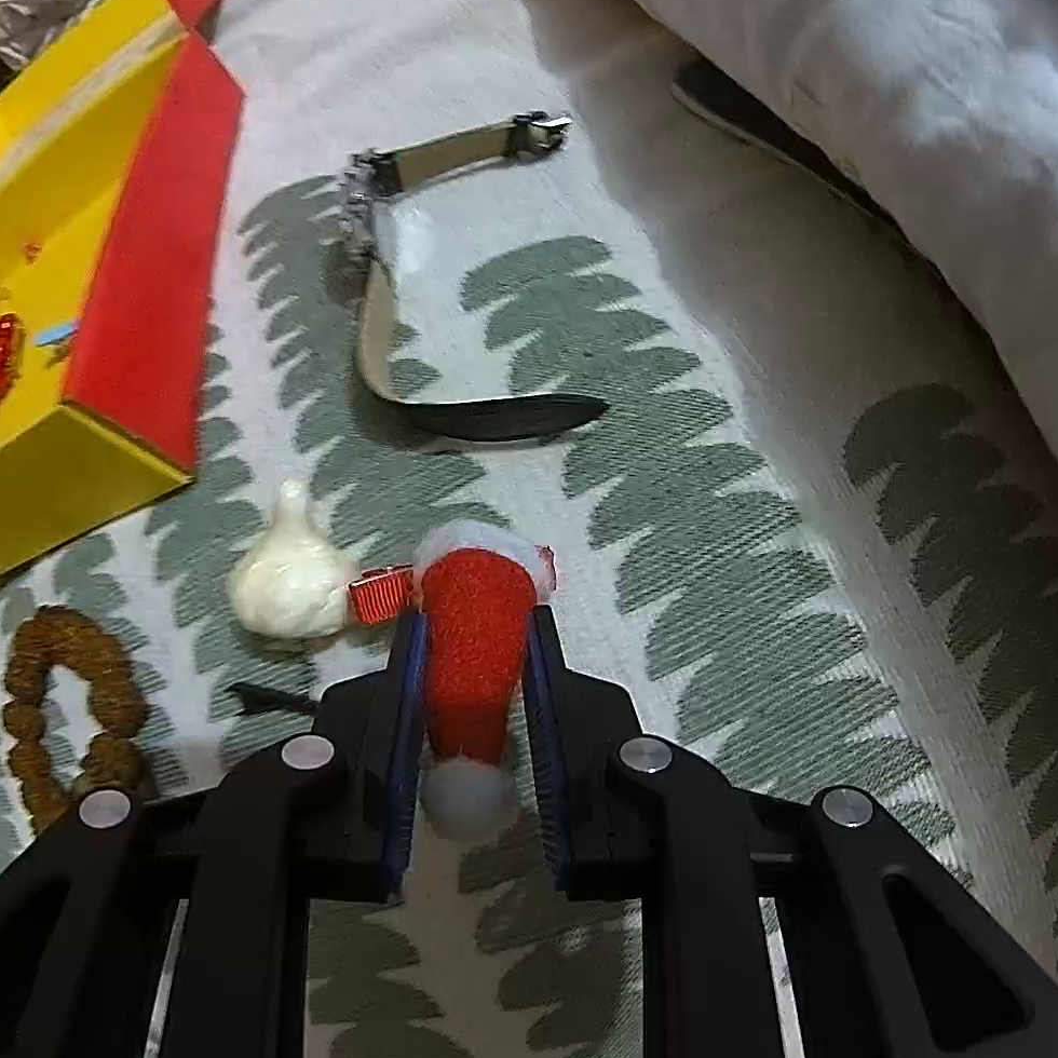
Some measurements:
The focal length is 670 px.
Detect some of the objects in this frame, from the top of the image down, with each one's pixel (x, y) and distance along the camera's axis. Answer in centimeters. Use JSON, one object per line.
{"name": "wristwatch", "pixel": [372, 180], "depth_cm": 19.9}
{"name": "white garlic bulb", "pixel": [292, 584], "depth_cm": 15.2}
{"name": "brown scrunchie", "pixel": [63, 635], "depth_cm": 19.6}

